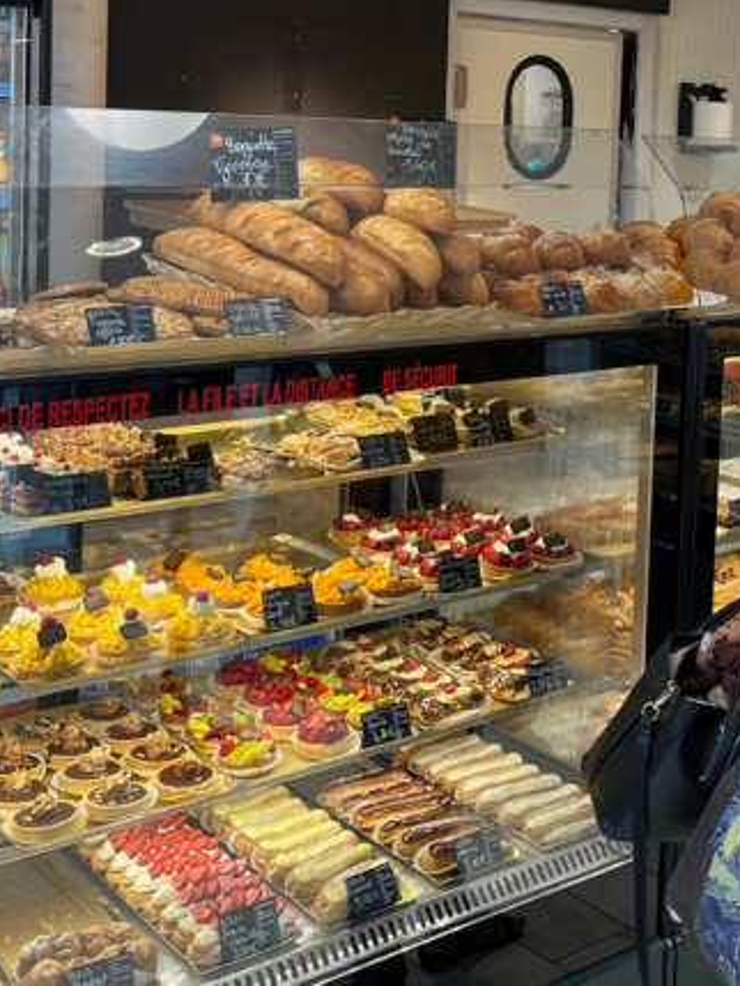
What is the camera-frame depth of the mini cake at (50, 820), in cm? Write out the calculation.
Edges: (3, 830), (87, 811)
Actual span across the view ≈ 13.3 cm
Span in pixels = √((87 − 3)² + (830 − 811)²) = 86 px
Focal length ≈ 1540 px
Depth = focal length × actual span / span in pixels = 1540 × 13.3 / 86 = 238.2 cm
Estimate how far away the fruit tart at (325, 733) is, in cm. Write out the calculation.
Edges: (291, 739), (358, 739)
Actual span across the view ≈ 11.7 cm
Span in pixels = 358 − 291 = 67 px
Depth = focal length × actual span / span in pixels = 1540 × 11.7 / 67 = 268.9 cm
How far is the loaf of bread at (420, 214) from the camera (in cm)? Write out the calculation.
Edges: (382, 211), (455, 211)
Actual span across the view ≈ 12.5 cm
Span in pixels = 455 − 382 = 73 px
Depth = focal length × actual span / span in pixels = 1540 × 12.5 / 73 = 263.7 cm
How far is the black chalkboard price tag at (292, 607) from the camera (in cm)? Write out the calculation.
Edges: (262, 612), (315, 602)
Actual span across the view ≈ 9.2 cm
Span in pixels = √((315 − 262)² + (612 − 602)²) = 54 px
Depth = focal length × actual span / span in pixels = 1540 × 9.2 / 54 = 262.4 cm
